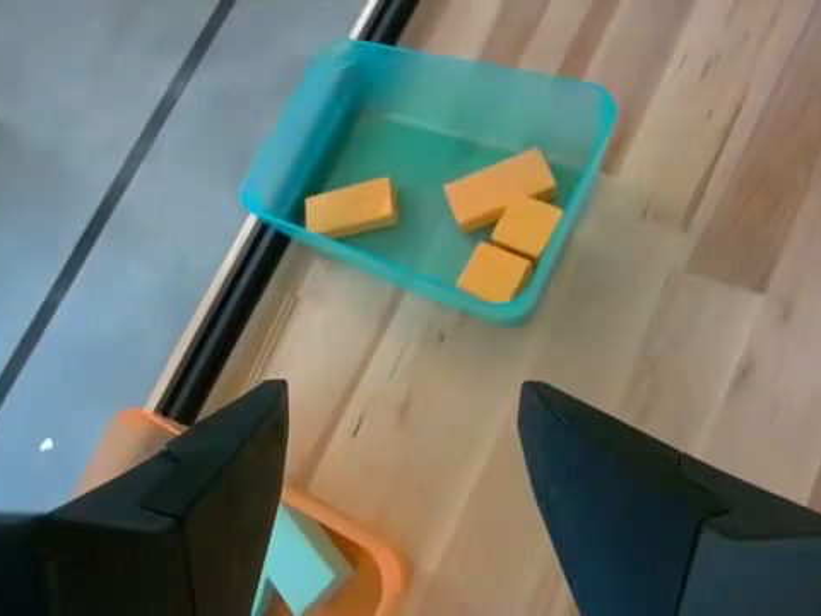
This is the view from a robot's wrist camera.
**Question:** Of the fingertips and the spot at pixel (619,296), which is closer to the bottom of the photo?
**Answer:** The fingertips.

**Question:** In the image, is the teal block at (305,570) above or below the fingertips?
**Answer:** Below.

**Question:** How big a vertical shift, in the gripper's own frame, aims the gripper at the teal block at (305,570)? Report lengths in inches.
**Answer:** Down: 6.5 inches.

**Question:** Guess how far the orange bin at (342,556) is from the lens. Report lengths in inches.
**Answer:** 12.0 inches.

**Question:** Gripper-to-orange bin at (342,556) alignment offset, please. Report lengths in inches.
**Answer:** Left: 0.9 inches / down: 6.9 inches.

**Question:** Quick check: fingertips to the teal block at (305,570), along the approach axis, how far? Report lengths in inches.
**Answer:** 4.9 inches.

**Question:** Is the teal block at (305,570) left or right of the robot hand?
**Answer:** Left.

